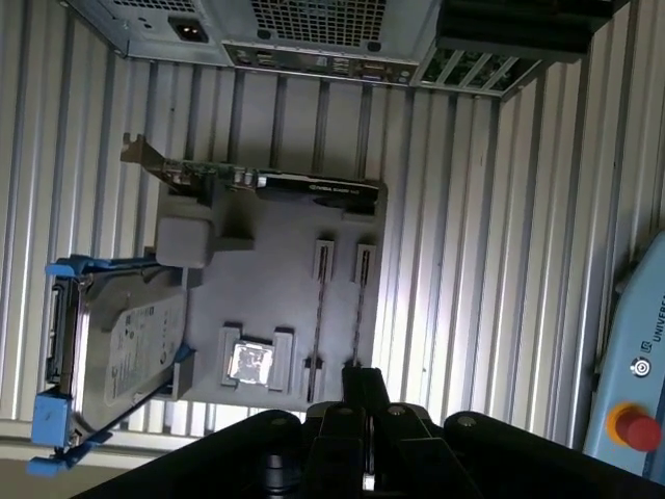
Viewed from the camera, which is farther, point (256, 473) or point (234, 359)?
point (234, 359)

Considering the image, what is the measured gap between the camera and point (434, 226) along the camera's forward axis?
37.6cm

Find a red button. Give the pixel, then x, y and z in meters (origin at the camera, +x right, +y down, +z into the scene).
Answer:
[636,426], at (0.241, 0.138, 0.323)

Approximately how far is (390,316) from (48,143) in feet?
1.152

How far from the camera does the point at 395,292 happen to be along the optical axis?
1.238ft

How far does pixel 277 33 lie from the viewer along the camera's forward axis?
0.297 m

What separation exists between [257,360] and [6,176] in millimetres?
285

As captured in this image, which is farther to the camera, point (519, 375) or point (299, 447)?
point (519, 375)

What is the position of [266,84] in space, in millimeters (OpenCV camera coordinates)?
(-61, -154, 372)

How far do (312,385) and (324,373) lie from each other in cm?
1.6

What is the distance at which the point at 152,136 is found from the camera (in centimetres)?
37.3

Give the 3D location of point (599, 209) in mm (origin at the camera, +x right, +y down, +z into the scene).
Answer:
(247, -41, 377)

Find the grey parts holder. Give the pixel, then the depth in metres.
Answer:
(282, 282), 0.369 metres

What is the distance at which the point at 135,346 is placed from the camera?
0.282 m

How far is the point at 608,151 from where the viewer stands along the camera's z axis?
37.6 centimetres

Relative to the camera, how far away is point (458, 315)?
37.9cm

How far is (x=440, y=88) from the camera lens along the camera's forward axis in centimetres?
36.0

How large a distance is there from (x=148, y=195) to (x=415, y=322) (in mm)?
271

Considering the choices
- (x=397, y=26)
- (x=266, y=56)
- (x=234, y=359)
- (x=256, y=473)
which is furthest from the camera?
(x=234, y=359)
